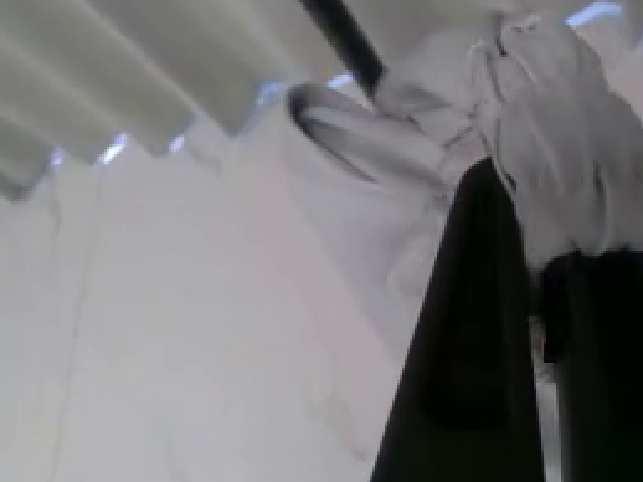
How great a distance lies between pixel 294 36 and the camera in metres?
1.455

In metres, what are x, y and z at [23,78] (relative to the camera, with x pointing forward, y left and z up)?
(1.535, 0.523, 0.296)

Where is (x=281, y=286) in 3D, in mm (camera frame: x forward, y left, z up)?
(1479, 60, -80)

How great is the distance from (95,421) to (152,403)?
118 mm

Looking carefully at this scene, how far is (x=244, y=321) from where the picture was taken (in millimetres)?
1486

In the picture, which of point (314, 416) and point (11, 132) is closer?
point (314, 416)

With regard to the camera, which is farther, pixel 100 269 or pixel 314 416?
pixel 100 269

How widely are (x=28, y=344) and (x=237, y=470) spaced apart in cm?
56.4

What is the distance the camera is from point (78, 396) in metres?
1.589

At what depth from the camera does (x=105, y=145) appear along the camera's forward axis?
68.97 inches

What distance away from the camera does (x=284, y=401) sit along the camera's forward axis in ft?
4.545

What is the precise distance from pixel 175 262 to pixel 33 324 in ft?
1.066

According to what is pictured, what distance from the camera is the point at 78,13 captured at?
1382 millimetres

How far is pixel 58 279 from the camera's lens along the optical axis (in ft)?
5.679

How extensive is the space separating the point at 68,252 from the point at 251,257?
44.3 cm

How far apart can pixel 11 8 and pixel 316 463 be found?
878 mm

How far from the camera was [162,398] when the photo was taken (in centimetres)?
149.8

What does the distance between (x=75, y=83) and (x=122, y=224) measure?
1.058 ft

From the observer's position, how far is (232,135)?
66.09 inches

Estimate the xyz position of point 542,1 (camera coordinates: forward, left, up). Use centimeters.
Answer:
(133.5, -38.8, 41.8)
